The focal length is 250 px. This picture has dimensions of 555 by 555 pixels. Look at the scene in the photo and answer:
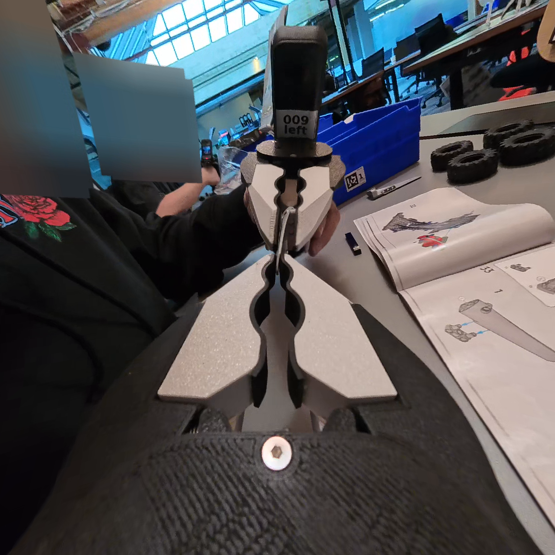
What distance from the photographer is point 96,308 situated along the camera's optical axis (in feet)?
0.765

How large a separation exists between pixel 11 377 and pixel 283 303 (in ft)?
0.755

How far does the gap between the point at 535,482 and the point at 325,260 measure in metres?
0.258

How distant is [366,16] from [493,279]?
7120mm

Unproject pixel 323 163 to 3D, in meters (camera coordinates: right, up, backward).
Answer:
(0.041, 0.101, -0.224)

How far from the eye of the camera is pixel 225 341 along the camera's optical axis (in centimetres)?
7.9

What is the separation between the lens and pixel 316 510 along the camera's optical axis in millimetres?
43

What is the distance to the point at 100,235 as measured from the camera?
11.68 inches

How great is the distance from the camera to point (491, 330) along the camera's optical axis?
0.173 m

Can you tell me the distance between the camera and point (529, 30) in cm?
127.5

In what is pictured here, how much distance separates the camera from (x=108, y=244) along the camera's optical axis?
302 mm

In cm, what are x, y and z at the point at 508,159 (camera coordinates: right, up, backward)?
(30.2, 15.5, -33.0)

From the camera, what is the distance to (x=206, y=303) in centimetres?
9.4

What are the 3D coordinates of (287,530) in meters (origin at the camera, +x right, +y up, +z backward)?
(0.002, -0.041, -0.040)

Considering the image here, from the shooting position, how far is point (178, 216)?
39.9 centimetres

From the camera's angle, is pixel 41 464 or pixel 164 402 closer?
pixel 164 402

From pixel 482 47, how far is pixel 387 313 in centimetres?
215.7

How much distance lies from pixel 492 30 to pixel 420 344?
2.013 metres

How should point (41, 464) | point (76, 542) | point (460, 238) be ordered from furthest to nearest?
point (460, 238) → point (41, 464) → point (76, 542)

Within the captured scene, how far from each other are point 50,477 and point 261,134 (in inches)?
55.73

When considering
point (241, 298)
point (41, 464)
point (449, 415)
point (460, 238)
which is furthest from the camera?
point (460, 238)

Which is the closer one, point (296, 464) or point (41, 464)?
point (296, 464)

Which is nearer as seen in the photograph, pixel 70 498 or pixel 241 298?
pixel 70 498
